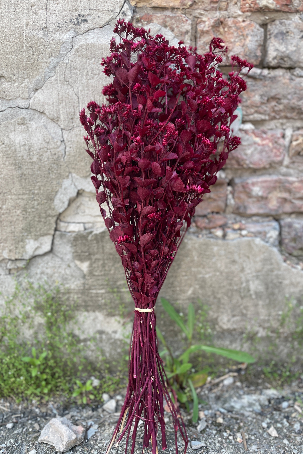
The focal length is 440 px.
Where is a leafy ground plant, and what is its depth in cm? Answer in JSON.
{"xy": [183, 363], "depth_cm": 76.7}
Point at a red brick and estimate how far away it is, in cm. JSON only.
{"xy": [232, 37], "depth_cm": 71.9}
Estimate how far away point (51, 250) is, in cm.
76.7
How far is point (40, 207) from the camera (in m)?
0.74
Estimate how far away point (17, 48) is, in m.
0.68
